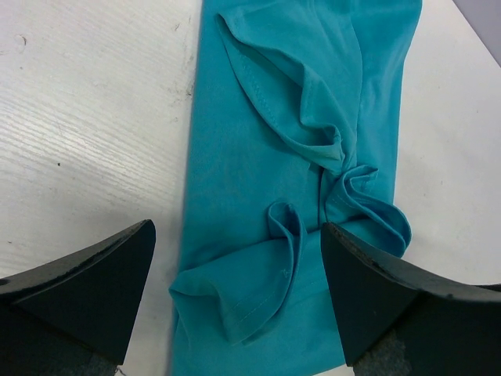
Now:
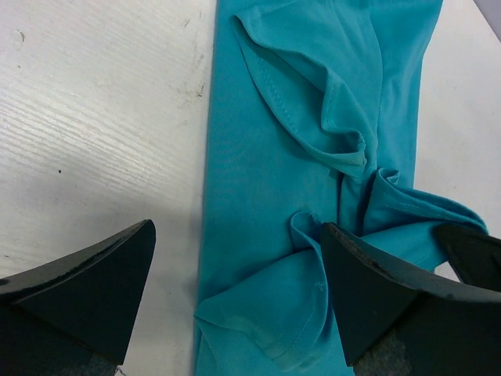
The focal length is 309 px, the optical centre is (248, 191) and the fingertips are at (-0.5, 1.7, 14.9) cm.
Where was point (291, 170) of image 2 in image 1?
[272, 162]
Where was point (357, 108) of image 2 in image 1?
[335, 104]
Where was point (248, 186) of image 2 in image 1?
[231, 177]
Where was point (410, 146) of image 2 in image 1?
[391, 144]
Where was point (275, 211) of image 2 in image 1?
[255, 201]
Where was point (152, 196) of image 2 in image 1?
[145, 188]
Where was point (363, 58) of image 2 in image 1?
[344, 58]
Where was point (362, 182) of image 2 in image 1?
[340, 176]
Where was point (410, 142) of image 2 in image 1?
[391, 141]
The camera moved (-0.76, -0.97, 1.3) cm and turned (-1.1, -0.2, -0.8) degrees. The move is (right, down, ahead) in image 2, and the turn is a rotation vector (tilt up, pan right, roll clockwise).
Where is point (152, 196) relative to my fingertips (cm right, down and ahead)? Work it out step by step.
Match in image 1: (145, 188)
Lens distortion: small
With the camera's turn undone = (145, 188) rotated by (1.1, 0.2, 0.8) degrees = (146, 181)
Disparity in y = 181 - 196 = -15 px
Pixels from centre = 181 - 191 = -10 px
Depth = (focal length × move down - pixels from centre × move ahead) / disparity = (309 × (-0.97) - (-10) × 1.3) / (-15) = (-299.73 - (-13)) / (-15) = -286.73 / (-15) = 19.1 cm
Right of the camera = (x - centre x) × depth / focal length = (152 - 248) × 19.1 / 309 = -5.9 cm
Down from the camera = (y - centre y) × depth / focal length = (196 - 191) × 19.1 / 309 = 0.3 cm
From the fingertips = (right, down, depth) - fingertips = (-5.9, 0.3, 19.1) - (-0.5, 1.7, 14.9) = (-5.4, -1.4, 4.2) cm
If I closed now, would that point be between the fingertips? no
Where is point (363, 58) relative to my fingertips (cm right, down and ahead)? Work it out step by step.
Match in image 1: (344, 58)
Lens distortion: small
With the camera's turn undone = (344, 58) rotated by (1.1, 0.2, 0.8) degrees = (348, 52)
Disparity in x = 348 - 363 = -15 px
Pixels from centre = 348 - 248 = 100 px
Depth = (focal length × move right - pixels from centre × move ahead) / disparity = (309 × (-0.76) - 100 × 1.3) / (-15) = (-234.84 - 130) / (-15) = -364.84 / (-15) = 24.3 cm
Right of the camera ≈ 9.1 cm
Down from the camera ≈ -10.6 cm
From the fingertips = (right, down, depth) - fingertips = (9.1, -10.6, 24.3) - (-0.5, 1.7, 14.9) = (9.6, -12.3, 9.4) cm
If I closed now, would that point be between the fingertips? no
